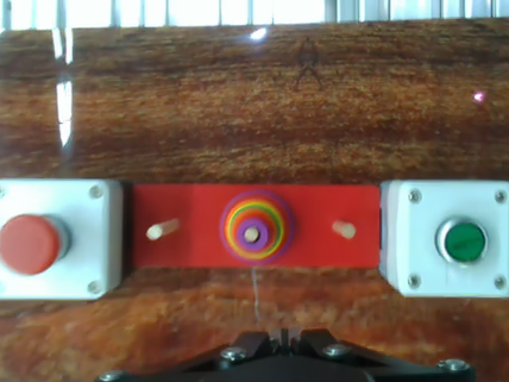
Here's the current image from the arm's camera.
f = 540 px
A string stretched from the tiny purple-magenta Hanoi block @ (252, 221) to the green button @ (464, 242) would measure 12.7 cm.
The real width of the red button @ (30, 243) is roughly 3.3 cm.
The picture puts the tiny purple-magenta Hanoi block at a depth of 33.1 cm.
